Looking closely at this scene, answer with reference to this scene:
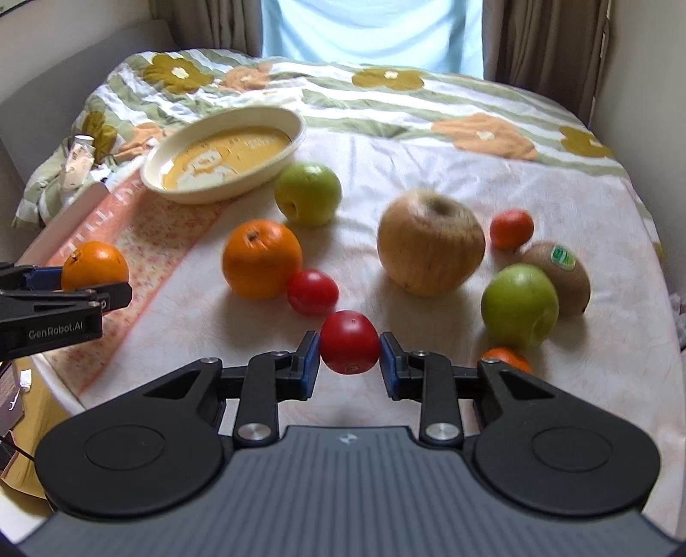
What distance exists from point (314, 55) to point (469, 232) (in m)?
1.647

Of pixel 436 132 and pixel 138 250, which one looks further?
pixel 436 132

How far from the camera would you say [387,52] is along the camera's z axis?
132.2 centimetres

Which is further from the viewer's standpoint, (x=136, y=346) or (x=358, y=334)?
(x=136, y=346)

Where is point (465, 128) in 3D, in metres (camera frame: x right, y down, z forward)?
(0.321, -0.364, 0.767)

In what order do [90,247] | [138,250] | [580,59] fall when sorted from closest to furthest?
[90,247], [138,250], [580,59]

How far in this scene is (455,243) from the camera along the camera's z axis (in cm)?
18.0

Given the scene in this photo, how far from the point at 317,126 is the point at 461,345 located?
29.75 inches

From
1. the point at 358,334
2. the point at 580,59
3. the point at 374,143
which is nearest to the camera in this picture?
the point at 358,334

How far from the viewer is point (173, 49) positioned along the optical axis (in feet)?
4.145

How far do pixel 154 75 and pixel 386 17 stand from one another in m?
1.076

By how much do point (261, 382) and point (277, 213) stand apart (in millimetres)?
225

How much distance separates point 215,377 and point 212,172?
30.7cm

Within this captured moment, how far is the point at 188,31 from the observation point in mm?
1215

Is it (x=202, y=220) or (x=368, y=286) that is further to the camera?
(x=202, y=220)

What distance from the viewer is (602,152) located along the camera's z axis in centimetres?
68.4

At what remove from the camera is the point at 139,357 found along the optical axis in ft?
0.637

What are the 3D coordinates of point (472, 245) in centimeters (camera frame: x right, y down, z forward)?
(7.6, -1.1, 18.3)

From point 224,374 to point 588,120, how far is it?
1608mm

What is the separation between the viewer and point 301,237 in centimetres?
26.5

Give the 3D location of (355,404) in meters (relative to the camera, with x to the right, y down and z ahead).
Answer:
(0.005, 0.083, 0.174)

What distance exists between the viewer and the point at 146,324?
8.37 inches

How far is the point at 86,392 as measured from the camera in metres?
0.169
